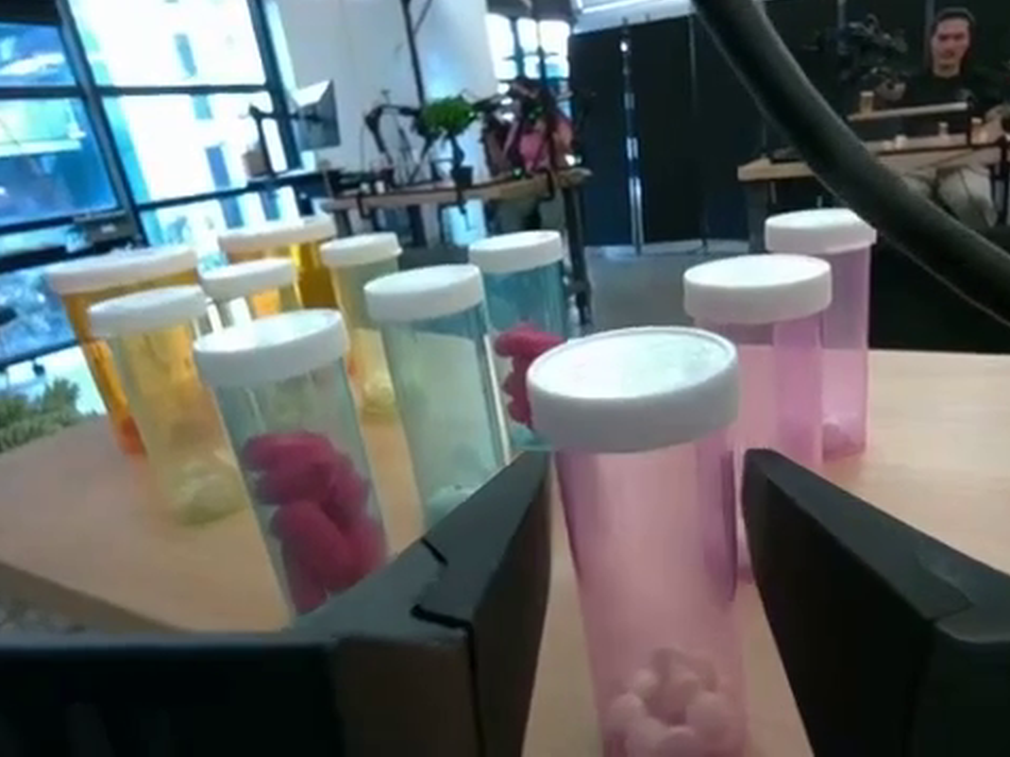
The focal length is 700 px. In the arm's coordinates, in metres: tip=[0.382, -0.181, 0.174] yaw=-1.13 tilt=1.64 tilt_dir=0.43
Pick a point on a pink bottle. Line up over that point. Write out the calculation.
Pink bottle: at (645, 532)
Spot straight below the gripper: (664, 489)
Gap right in the image ≈ -0.004 m
Gap up in the image ≈ -0.013 m
Image right, in the arm's axes = (cos(yaw), sin(yaw)) = (cos(-1.13), sin(-1.13)) = (0.427, -0.904)
Image up, in the arm's axes = (-sin(yaw), cos(yaw)) = (0.904, 0.427)
Move = gap right × image right + gap up × image up = -0.004 × (0.427, -0.904) + (-0.013) × (0.904, 0.427) = (-0.013, -0.002) m
Target = tip + move = (0.382, -0.181) + (-0.013, -0.002) = (0.369, -0.183) m
Length of the move = √((-0.013)² + (-0.002)²) = 0.013 m
Already lined up (within 0.02 m)? 0.013 < 0.02, so yes
